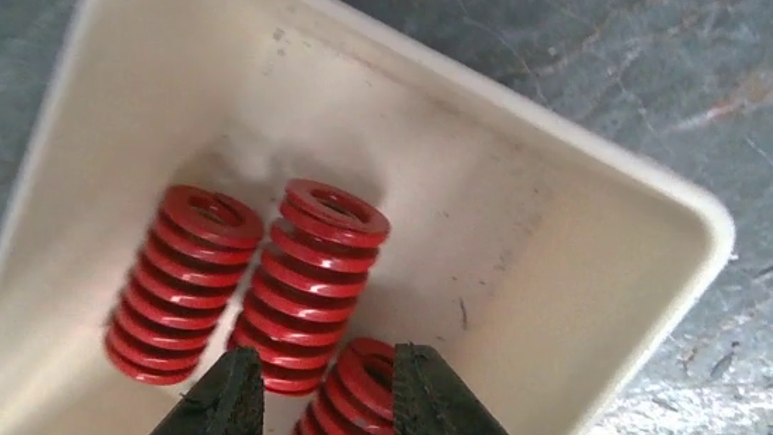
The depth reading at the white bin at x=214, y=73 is 14.5 cm.
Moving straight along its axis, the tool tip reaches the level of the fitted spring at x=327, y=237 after 4.8 cm.
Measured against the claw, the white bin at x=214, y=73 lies left.
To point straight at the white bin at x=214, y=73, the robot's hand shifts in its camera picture up.
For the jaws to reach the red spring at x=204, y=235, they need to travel 3.4 cm left, 0.3 cm up and 5.5 cm forward.
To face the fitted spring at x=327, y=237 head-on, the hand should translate 0.2 cm left and 0.6 cm up.
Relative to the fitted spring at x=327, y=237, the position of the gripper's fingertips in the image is lower.
